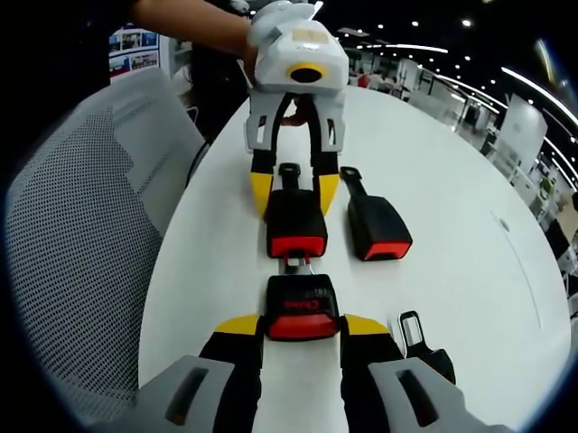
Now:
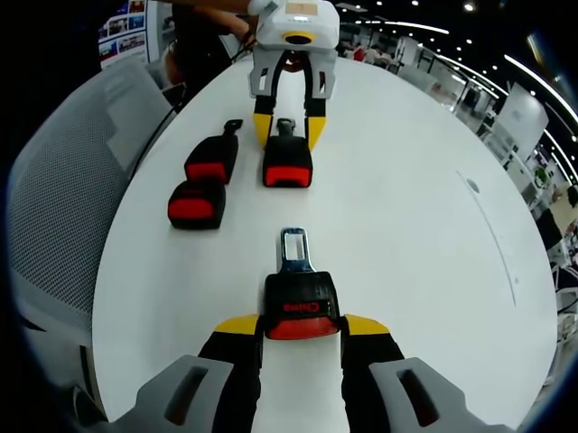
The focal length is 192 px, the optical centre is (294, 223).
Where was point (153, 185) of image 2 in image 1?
[203, 247]
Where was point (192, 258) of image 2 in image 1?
[294, 352]
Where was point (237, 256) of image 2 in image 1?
hidden
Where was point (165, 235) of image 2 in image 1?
hidden
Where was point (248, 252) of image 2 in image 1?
hidden
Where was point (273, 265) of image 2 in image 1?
hidden
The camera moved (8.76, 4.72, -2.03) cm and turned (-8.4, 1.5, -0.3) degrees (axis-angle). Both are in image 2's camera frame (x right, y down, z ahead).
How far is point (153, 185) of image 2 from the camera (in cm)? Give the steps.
In image 1: (203, 247)
Lens distortion: too large to triangulate
Depth by eye ~ 19.6 cm
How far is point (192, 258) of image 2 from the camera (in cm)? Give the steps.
In image 1: (294, 352)
Lens distortion: too large to triangulate
Depth by eye ~ 15.4 cm
